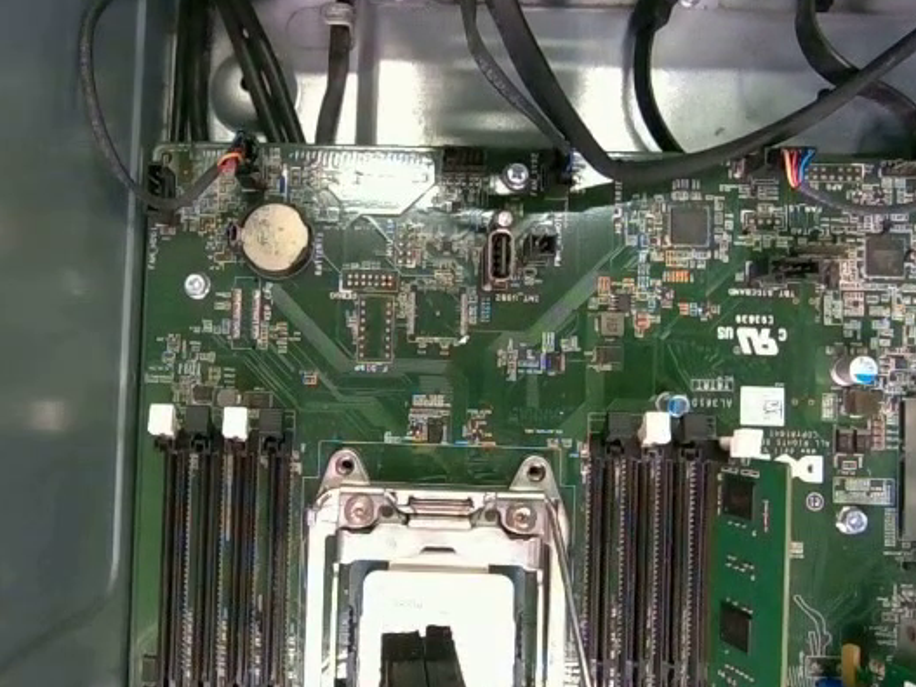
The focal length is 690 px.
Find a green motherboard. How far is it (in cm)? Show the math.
Location: (706, 346)
Edge pixels: (137, 449), (901, 478)
Size in the image = √((901 - 137)² + (478 - 449)²) = 765 px
Actual size ≈ 22.5 cm
Distance from the camera = focal length × actual size / size in the image = 690 × 22.5 / 765 = 20.3 cm
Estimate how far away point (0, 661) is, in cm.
14.2
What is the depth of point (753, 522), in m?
0.178
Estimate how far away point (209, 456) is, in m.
0.201
